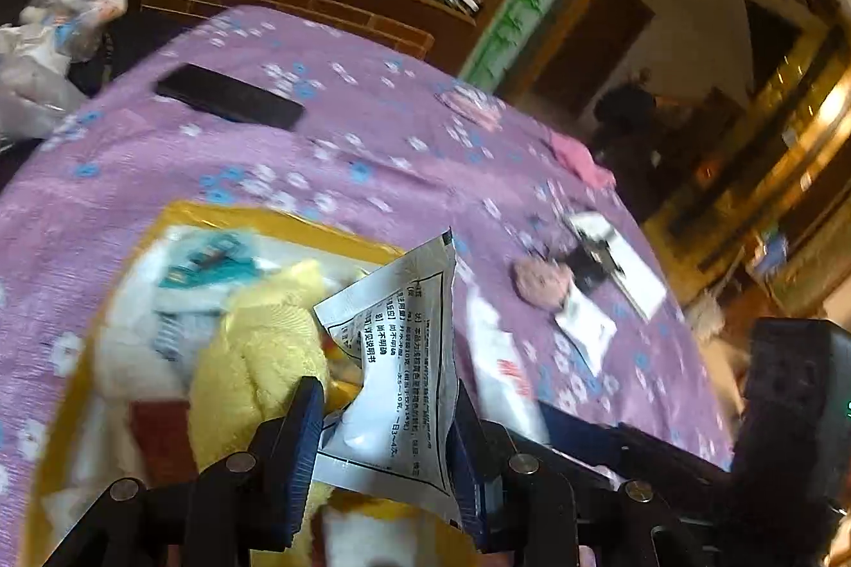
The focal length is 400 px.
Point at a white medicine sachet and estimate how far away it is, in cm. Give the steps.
Position in the image: (397, 365)
Edges: (382, 266), (386, 497)
Span in the image = √((386 − 382)² + (497 − 266)²) = 231 px
Physical span ≈ 7.0 cm
Distance = focal length × physical span ÷ span in the image = 400 × 7.0 ÷ 231 = 12.1 cm
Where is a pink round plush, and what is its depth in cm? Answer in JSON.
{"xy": [542, 281], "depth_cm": 35.2}
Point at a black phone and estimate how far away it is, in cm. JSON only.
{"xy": [230, 98], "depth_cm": 35.0}
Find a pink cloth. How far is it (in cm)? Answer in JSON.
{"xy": [577, 156], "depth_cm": 67.6}
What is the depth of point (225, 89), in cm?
35.6
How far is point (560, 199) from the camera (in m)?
0.554
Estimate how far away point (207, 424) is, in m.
0.116
